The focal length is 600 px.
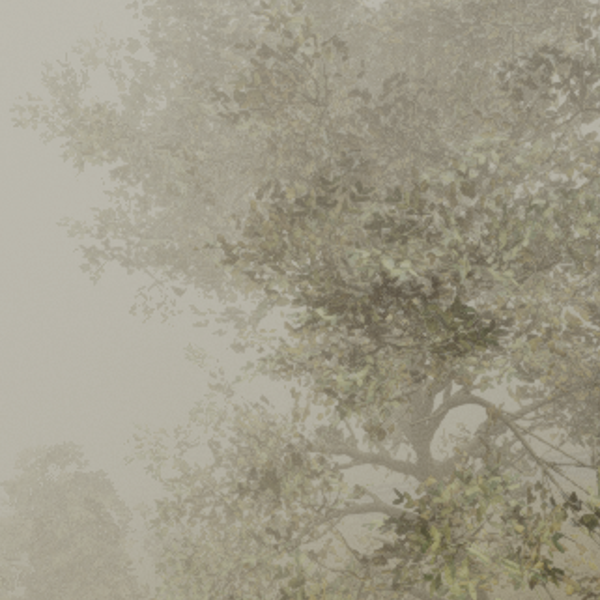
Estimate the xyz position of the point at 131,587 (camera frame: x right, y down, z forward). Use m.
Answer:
(-5.38, 9.11, 19.85)

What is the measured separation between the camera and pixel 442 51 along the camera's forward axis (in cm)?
1004

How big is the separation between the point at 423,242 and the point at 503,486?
148 inches

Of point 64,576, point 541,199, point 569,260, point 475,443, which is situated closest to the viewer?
point 569,260

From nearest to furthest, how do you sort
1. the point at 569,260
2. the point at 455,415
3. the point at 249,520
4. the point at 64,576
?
the point at 569,260
the point at 249,520
the point at 64,576
the point at 455,415

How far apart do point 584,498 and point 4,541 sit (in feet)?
68.5

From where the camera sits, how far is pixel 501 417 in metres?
9.48

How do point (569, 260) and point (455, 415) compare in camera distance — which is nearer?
point (569, 260)

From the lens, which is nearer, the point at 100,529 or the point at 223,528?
the point at 223,528

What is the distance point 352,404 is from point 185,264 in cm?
621

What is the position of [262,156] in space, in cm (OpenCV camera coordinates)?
(-63, -248, 999)

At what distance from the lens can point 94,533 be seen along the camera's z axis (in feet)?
59.4

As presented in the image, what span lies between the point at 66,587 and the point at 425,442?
40.8 ft

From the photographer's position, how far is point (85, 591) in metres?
18.2

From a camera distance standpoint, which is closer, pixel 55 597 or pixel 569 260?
pixel 569 260

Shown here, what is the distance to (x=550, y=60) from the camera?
701cm

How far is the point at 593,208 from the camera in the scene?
7.26 metres

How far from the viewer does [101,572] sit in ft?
61.6

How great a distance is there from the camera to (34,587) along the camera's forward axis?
60.7 feet

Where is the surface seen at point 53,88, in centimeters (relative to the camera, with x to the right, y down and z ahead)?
(-501, -433, 1191)
